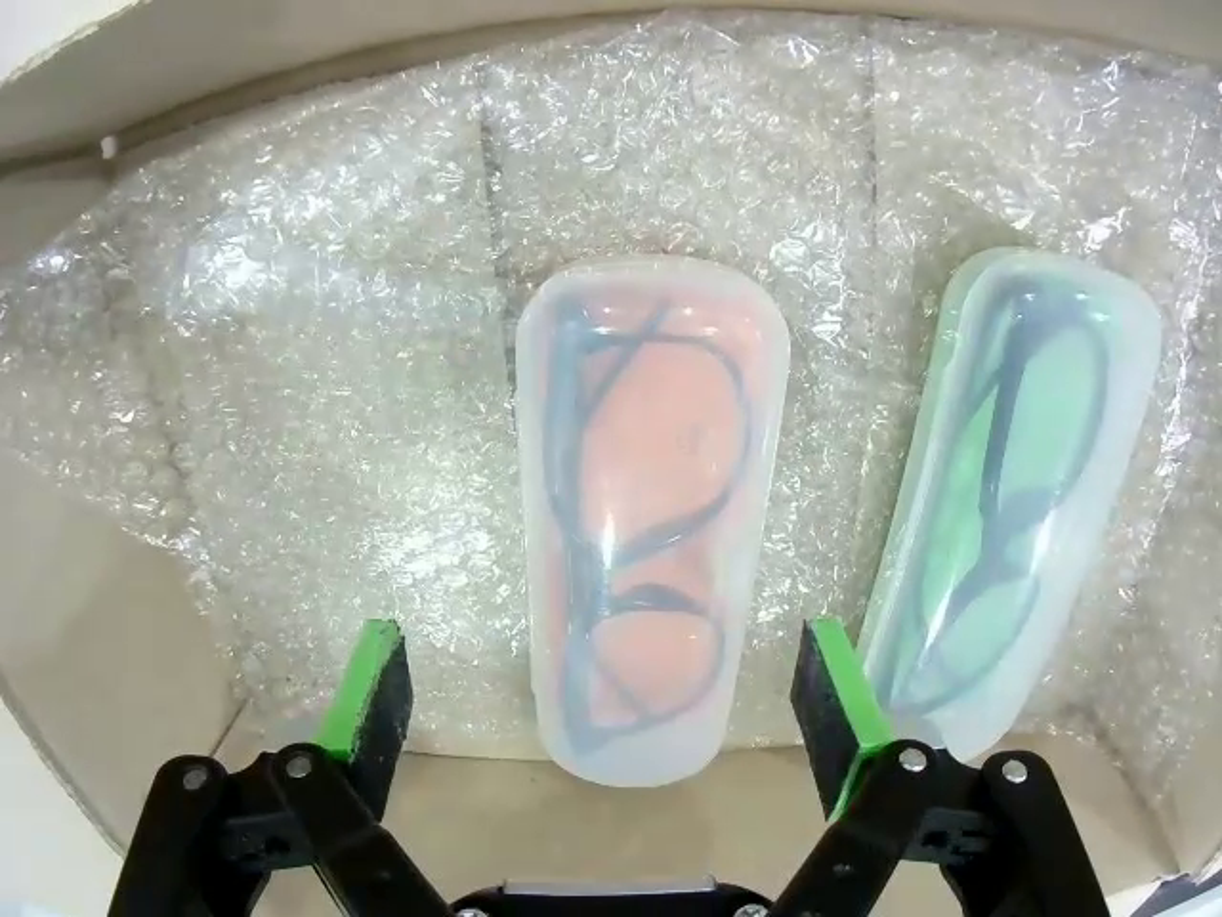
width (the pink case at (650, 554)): 6.7 centimeters
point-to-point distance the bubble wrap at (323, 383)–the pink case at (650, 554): 10.3 centimeters
